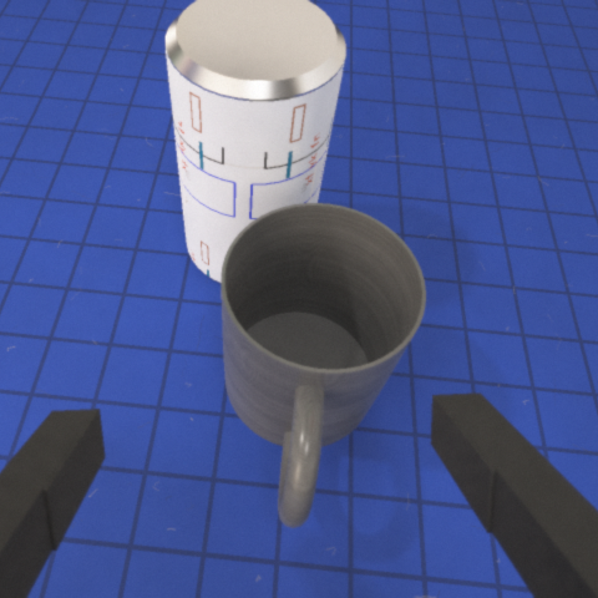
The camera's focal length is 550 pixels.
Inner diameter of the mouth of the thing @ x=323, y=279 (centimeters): 6.9
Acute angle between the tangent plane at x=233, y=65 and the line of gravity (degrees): 90
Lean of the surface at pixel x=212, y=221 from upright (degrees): 0
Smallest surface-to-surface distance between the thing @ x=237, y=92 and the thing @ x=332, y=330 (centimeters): 1.4
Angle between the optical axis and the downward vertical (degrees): 33
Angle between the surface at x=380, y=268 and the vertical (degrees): 0
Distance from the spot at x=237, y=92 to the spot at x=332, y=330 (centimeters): 12.8
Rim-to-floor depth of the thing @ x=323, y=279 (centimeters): 7.7
